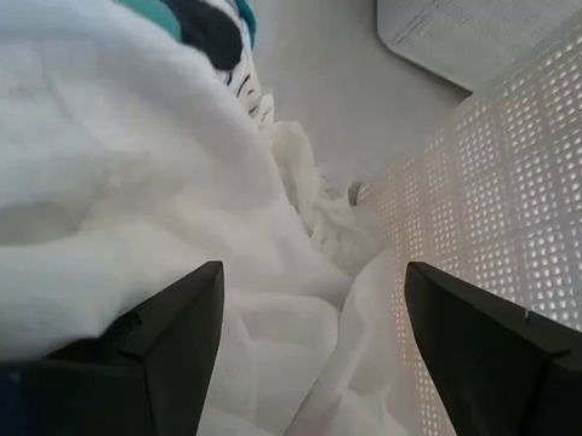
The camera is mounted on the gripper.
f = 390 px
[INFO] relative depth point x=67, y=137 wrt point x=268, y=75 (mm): -179
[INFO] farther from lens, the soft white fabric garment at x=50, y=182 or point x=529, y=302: point x=529, y=302
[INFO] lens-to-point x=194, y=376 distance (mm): 79
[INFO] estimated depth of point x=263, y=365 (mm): 123
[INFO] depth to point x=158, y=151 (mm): 107
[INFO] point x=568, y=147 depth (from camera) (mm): 145
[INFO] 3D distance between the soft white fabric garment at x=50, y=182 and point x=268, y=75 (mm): 208
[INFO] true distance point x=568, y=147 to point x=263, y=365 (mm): 133
